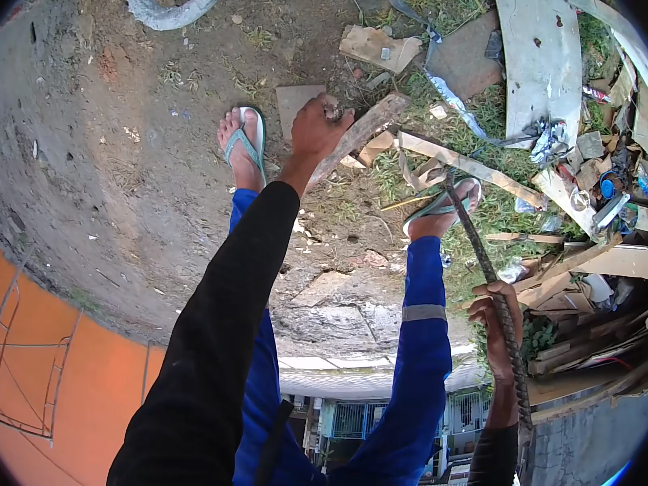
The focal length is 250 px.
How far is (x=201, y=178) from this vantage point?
686mm

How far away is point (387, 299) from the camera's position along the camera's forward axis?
4.133 ft

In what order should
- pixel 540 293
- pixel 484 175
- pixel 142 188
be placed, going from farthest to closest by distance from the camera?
pixel 540 293, pixel 142 188, pixel 484 175

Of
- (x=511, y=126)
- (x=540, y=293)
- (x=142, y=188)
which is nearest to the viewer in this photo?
(x=511, y=126)

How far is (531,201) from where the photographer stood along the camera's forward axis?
20.20 inches

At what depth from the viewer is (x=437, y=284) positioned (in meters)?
0.54

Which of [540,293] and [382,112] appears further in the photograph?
[540,293]

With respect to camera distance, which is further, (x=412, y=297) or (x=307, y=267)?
(x=307, y=267)

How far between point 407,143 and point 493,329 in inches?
16.87

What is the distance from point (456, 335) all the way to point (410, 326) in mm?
1776

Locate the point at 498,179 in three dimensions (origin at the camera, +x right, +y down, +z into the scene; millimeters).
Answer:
(453, -163, 513)

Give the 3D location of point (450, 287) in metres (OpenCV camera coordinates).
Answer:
(0.583, 0.204, 1.028)

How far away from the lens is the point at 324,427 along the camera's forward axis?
776.3 cm

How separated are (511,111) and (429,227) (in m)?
0.38

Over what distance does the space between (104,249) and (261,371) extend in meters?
1.42

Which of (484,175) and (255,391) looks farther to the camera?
(484,175)

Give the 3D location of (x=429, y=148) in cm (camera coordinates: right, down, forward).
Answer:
(24.4, -21.7, 51.1)

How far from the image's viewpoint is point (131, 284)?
141.8 cm

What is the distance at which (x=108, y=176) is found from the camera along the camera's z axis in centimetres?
69.9

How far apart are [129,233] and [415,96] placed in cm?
131.7

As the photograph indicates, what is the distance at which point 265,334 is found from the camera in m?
0.48

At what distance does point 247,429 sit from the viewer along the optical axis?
334 millimetres

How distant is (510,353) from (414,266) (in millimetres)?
353
